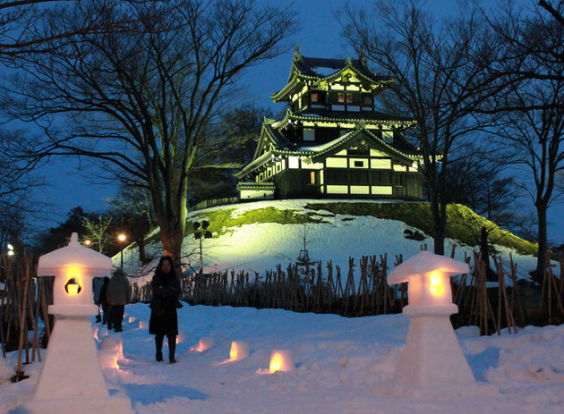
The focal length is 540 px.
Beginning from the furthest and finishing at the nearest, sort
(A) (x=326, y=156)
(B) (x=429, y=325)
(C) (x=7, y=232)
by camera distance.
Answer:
(A) (x=326, y=156)
(C) (x=7, y=232)
(B) (x=429, y=325)

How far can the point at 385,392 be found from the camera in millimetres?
5289

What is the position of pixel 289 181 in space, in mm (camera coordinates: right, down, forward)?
(518, -1705, 36406)

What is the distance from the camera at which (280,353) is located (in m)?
7.03

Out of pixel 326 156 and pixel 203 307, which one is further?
pixel 326 156

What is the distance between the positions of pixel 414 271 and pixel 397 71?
11508mm

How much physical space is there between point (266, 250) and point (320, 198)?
28.7 ft

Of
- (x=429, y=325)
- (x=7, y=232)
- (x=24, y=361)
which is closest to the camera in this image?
(x=429, y=325)

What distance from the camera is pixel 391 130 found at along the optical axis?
4053 cm

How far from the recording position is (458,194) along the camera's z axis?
35906 mm

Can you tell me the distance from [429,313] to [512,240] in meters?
30.1

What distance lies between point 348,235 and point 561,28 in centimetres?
2171

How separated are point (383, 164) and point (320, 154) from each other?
537 centimetres

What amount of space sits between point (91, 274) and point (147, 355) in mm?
4455

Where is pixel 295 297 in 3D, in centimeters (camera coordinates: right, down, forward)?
(41, 264, 1562)

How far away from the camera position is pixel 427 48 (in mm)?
14578

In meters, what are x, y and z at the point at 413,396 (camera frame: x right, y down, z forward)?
(1.22, 1.76, 4.98)

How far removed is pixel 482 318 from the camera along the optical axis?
28.5ft

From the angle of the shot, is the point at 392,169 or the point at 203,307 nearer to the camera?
the point at 203,307

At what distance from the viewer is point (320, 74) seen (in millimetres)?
39031

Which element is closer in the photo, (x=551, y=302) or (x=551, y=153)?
(x=551, y=302)

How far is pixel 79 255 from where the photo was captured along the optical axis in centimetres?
483

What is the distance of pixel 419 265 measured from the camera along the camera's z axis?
5.38 meters
